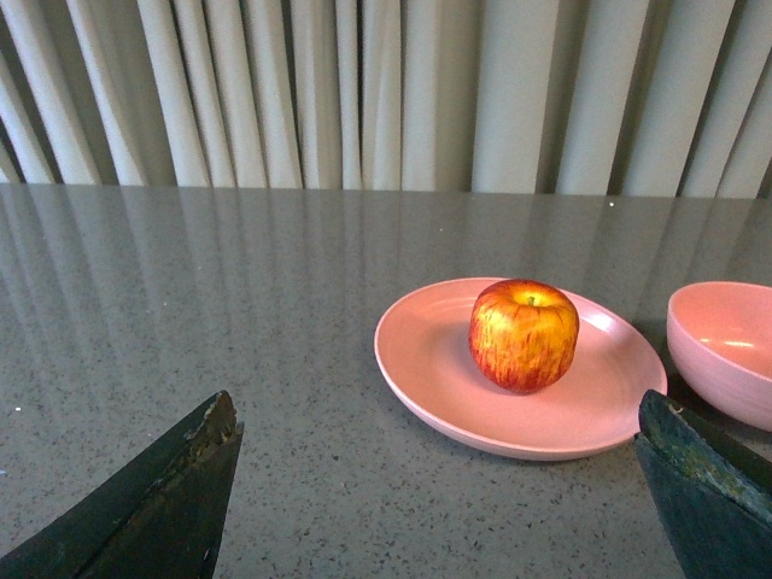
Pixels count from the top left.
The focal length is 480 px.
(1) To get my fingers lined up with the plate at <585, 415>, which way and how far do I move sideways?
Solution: For the fingers to line up with the plate, the hand should shift 4.7 inches to the right.
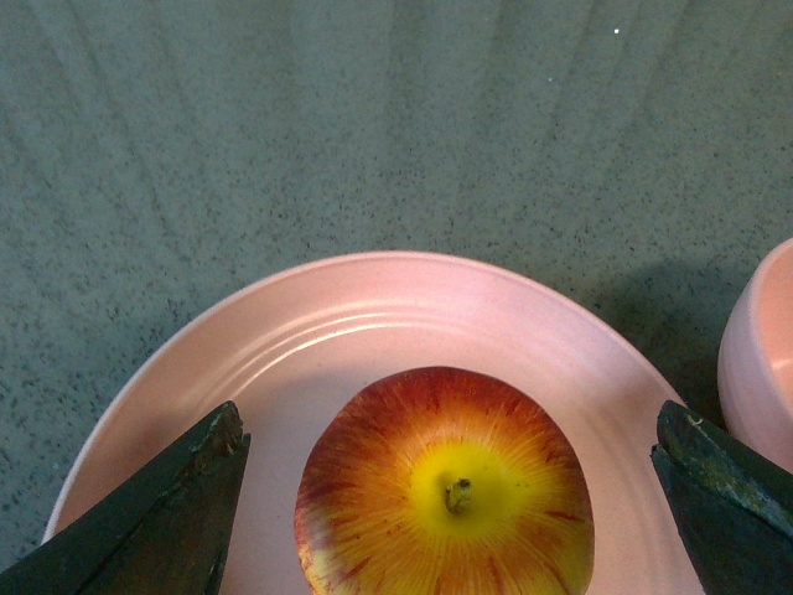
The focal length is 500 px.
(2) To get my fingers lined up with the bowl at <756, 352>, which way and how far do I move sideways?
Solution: For the fingers to line up with the bowl at <756, 352>, the hand should shift 3.8 inches to the right.
